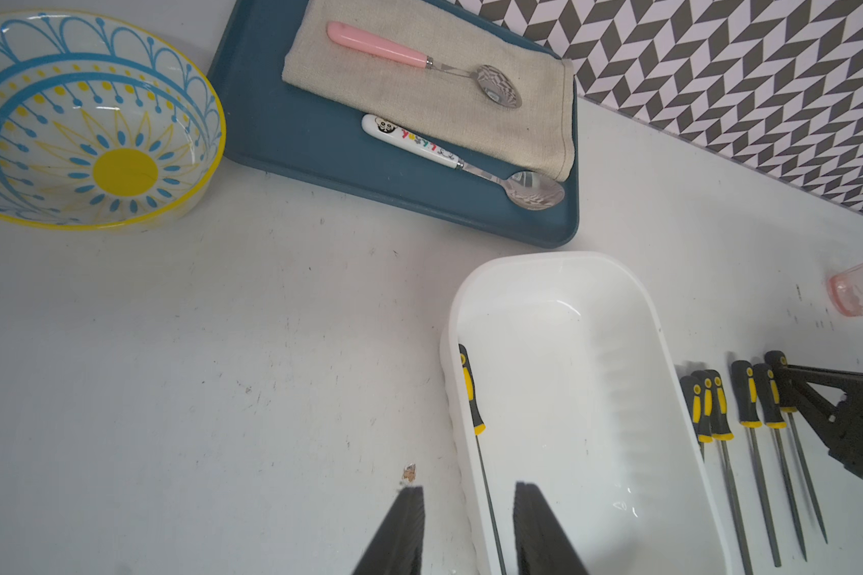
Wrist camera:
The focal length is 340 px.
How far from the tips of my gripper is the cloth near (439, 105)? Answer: approx. 31 cm
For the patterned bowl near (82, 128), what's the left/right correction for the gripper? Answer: left by 24 cm
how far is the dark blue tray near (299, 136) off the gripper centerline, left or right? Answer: left by 12 cm
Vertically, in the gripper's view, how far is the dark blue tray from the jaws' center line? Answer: up by 7 cm
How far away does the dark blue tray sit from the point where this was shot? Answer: approx. 28 cm
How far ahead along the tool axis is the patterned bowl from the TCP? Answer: approx. 19 cm
